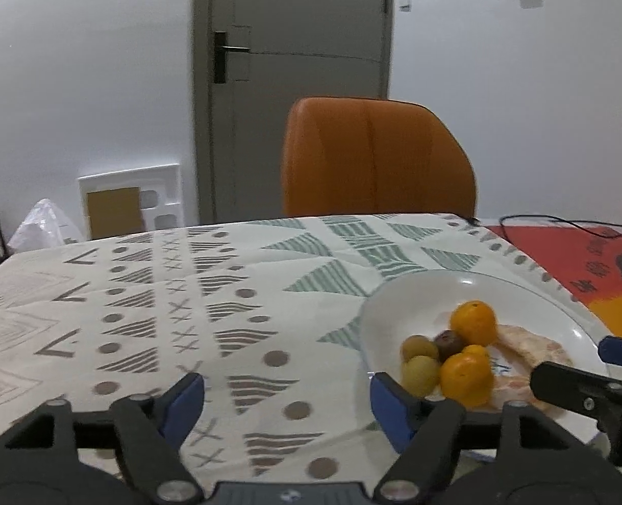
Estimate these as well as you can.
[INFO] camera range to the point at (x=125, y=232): 154 cm
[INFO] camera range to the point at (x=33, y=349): 25 cm
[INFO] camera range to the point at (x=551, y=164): 90 cm
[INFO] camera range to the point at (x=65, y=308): 31 cm
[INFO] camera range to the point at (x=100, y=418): 8 cm
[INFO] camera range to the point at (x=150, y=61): 133 cm
